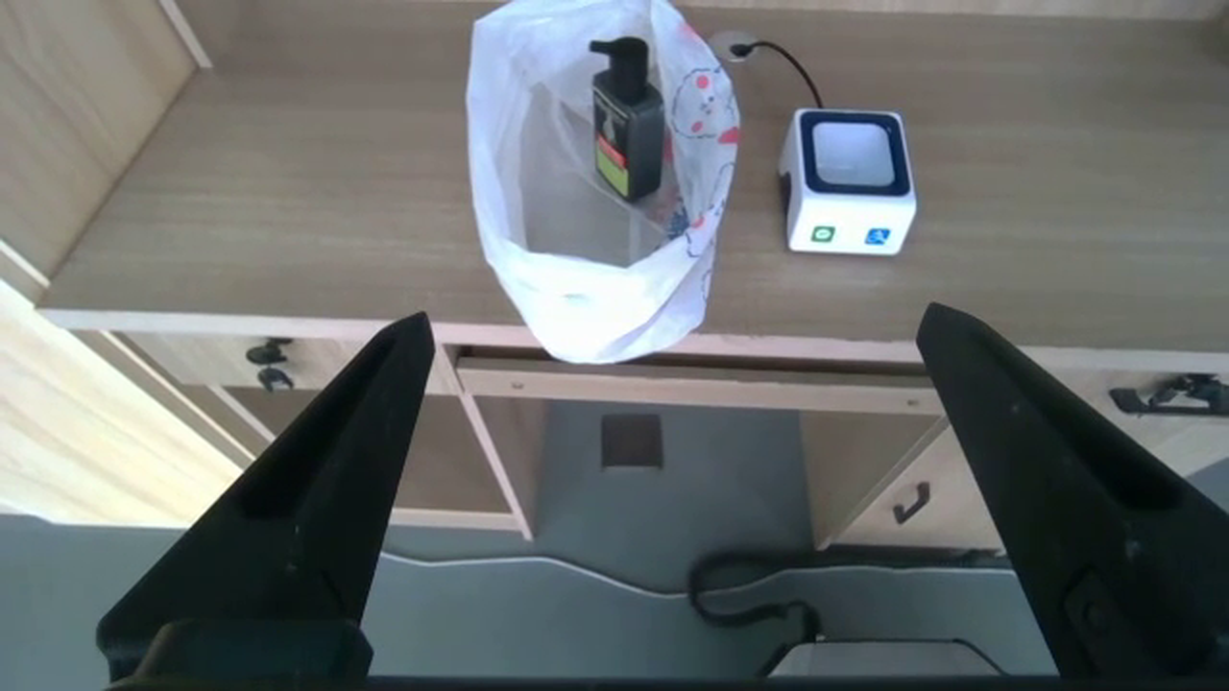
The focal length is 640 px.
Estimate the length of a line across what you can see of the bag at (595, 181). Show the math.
True size ≈ 19.3 cm
Edges: (471, 181), (730, 181)
Size in the image = 730 - 471 = 259 px
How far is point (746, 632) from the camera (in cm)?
105.6
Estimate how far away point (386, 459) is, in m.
0.108
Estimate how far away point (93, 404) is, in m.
0.702
